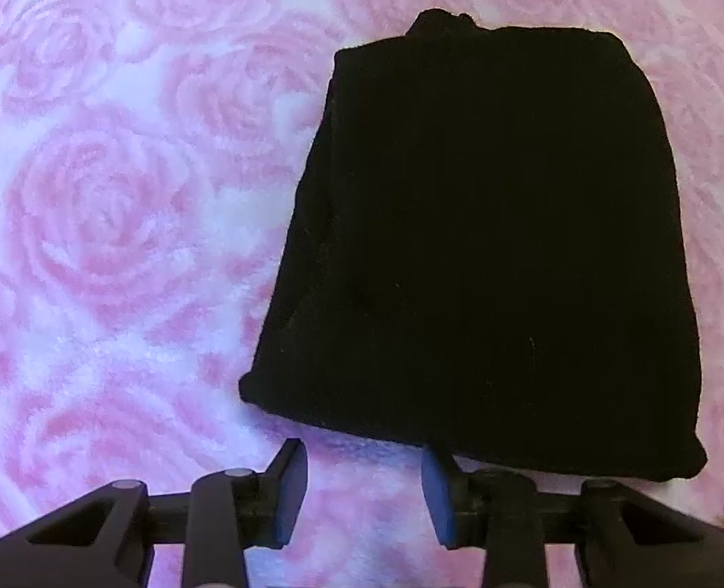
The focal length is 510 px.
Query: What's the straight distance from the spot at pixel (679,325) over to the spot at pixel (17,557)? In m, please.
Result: It's about 0.306 metres.
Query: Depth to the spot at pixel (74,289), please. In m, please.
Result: Roughly 0.234 metres from the viewpoint.
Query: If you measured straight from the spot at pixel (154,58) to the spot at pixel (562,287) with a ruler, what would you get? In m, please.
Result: Around 0.282 metres, point to point.
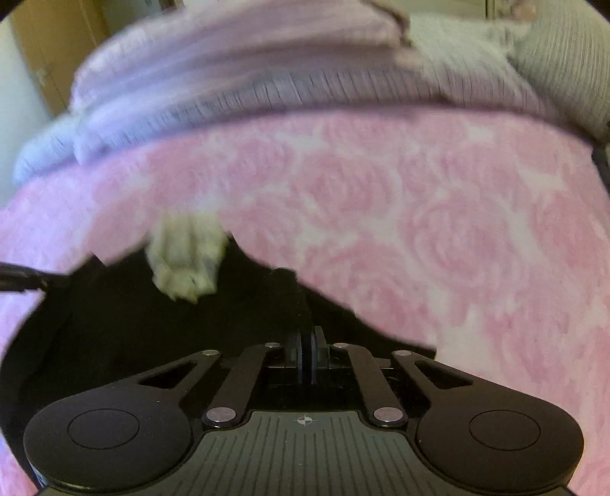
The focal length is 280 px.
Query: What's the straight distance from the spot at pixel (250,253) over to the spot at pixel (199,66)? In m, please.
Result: It's about 0.387 metres.
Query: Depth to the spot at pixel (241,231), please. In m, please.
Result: Roughly 0.291 metres from the viewpoint.
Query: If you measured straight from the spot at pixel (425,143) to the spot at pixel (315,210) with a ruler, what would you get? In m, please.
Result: Around 0.193 metres, point to point.
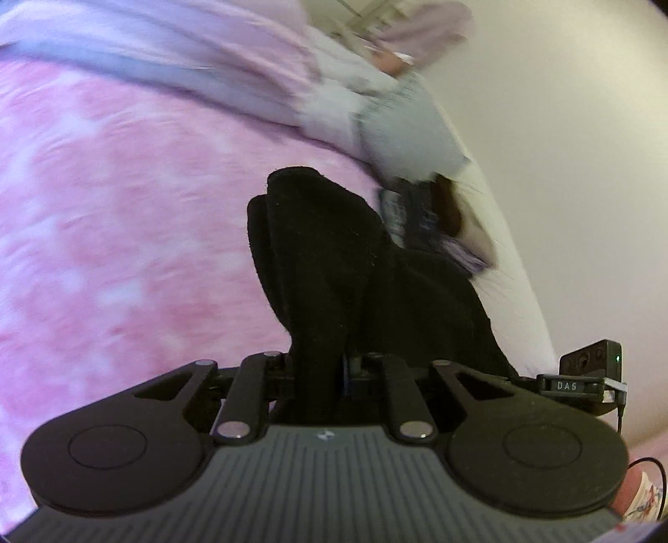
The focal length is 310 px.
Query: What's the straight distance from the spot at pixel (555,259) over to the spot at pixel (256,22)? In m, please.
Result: It's about 1.239 metres.
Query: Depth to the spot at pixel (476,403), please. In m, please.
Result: Roughly 0.067 metres from the viewpoint.
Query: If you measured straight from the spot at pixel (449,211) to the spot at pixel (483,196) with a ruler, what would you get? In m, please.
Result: Around 0.447 metres, point to point.
